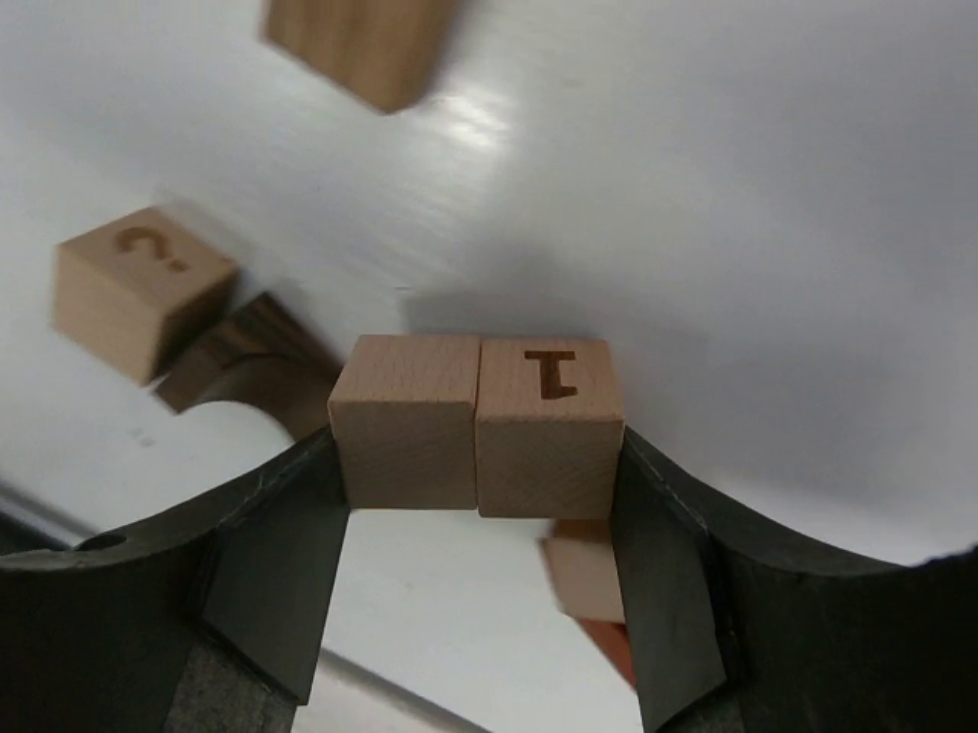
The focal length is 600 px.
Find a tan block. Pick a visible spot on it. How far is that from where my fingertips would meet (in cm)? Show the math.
Where the fingertips would meet: at (479, 438), depth ~ 14.9 cm
Tan block: at (141, 286), depth ~ 14.2 cm
Ahead = object depth - fingertip depth = 14.2 - 14.9 = -0.7 cm
Right of the fingertips ~ -8.1 cm
Down from the fingertips ~ -3.7 cm
Total distance = sqrt(ahead**2 + right**2 + down**2) = sqrt((-0.7)**2 + (-8.1)**2 + (-3.7)**2) = 8.9 cm
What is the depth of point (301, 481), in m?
0.110
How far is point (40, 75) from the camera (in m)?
0.148
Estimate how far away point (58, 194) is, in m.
0.167
